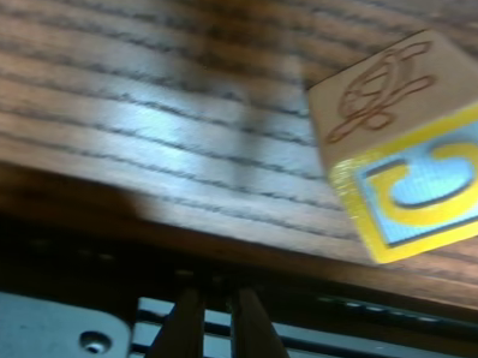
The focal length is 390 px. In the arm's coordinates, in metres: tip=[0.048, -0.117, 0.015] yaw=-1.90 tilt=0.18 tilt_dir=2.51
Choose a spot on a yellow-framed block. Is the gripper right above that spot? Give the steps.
Yellow-framed block: pixel (424, 147)
Where the gripper would land: (216, 229)
Gap right in the image ~ 0.034 m
Gap up in the image ~ 0.050 m
Image right, in the arm's axes = (cos(yaw), sin(yaw)) = (cos(-1.90), sin(-1.90)) = (-0.323, -0.946)
Image up, in the arm's axes = (-sin(yaw), cos(yaw)) = (0.946, -0.323)
Move = gap right * image right + gap up * image up = 0.034 * (-0.323, -0.946) + 0.050 * (0.946, -0.323) = (0.036, -0.048) m
New position = tip + move = (0.048, -0.117) + (0.036, -0.048) = (0.084, -0.165) m
Length of the move = sqrt(0.036**2 + (-0.048)**2) = 0.060 m
Lined up (within 0.02 m)? 0.060 >= 0.02, so no
